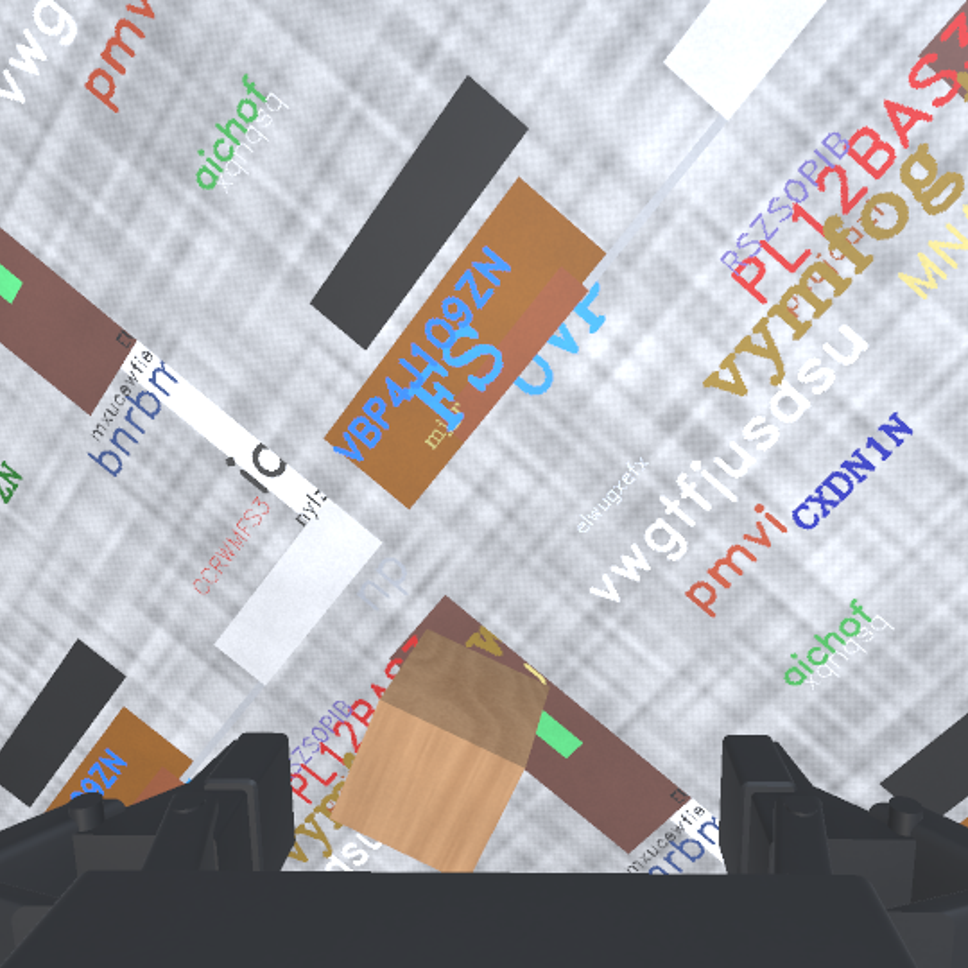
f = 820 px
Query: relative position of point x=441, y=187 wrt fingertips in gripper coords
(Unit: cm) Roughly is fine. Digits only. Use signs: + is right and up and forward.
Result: -2, +11, +6
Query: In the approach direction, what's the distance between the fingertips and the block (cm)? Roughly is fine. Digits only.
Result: 3
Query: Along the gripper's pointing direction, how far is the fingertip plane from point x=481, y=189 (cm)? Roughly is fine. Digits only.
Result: 6
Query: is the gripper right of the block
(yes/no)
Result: Yes
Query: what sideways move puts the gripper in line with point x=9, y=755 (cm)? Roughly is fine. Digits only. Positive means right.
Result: -16
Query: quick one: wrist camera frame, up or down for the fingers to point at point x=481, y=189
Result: up
